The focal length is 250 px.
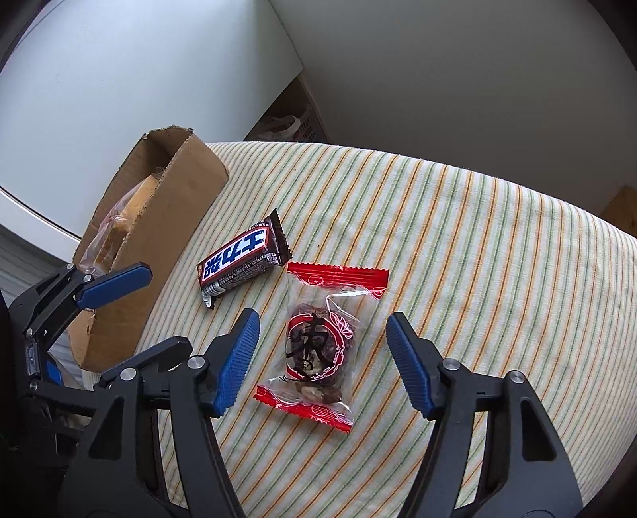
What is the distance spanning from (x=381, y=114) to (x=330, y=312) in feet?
2.07

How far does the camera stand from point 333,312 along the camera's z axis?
0.11 meters

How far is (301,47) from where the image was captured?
1.492 feet

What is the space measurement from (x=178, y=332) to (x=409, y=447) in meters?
0.19

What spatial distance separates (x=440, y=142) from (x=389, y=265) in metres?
0.60

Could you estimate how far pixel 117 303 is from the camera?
0.496 ft

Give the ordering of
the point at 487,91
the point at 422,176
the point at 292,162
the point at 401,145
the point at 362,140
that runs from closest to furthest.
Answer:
the point at 422,176
the point at 292,162
the point at 487,91
the point at 401,145
the point at 362,140

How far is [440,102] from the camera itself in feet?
1.47

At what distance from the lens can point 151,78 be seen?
0.802 feet

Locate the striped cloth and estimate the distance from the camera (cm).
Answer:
[458, 247], 12.5 cm

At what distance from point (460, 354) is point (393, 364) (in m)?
0.04

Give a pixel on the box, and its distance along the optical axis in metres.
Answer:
(179, 207), 0.180 metres

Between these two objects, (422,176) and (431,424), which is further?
(422,176)

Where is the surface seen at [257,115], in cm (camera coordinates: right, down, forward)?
(-13.7, -30.3, 47.4)

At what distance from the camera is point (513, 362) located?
0.09m

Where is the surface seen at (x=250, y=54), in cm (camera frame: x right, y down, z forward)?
(-14.7, -41.8, 37.9)

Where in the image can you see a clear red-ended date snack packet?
[321, 345]

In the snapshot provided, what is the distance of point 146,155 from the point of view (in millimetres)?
251

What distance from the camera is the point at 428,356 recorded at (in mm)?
78

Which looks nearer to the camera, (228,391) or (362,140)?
(228,391)
